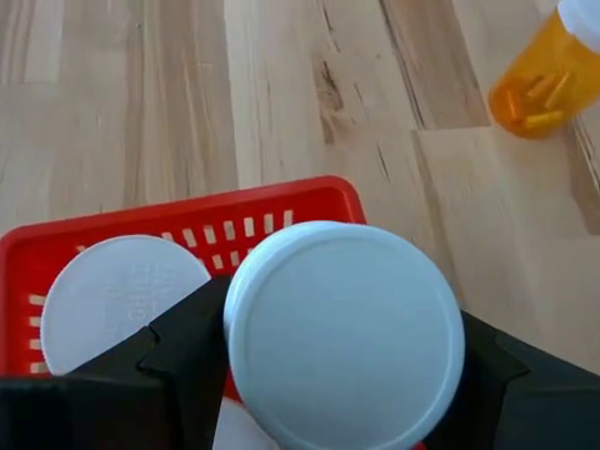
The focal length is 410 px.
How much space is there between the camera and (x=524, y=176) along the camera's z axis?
207 millimetres

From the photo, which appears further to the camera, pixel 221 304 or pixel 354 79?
pixel 354 79

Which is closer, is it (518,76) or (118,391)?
(118,391)

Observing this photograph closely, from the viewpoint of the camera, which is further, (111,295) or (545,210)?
(545,210)

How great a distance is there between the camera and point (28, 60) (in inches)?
8.02

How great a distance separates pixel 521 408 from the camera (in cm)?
6.2

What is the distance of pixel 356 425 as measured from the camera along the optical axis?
62 mm

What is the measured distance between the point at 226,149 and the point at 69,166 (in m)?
0.076

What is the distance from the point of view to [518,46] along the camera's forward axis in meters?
0.235

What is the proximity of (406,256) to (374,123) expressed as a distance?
0.508 ft

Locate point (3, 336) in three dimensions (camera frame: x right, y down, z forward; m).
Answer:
(-0.082, 0.031, 0.106)

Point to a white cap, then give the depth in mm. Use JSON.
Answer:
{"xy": [344, 331], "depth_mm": 64}

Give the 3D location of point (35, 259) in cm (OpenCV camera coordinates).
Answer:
(-8.3, 1.1, 12.1)

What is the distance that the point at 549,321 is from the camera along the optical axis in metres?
0.184

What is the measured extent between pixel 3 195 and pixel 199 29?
13.1 centimetres

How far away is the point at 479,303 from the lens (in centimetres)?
18.4

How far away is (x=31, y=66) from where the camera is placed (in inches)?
7.98

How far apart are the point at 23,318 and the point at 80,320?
0.026 m
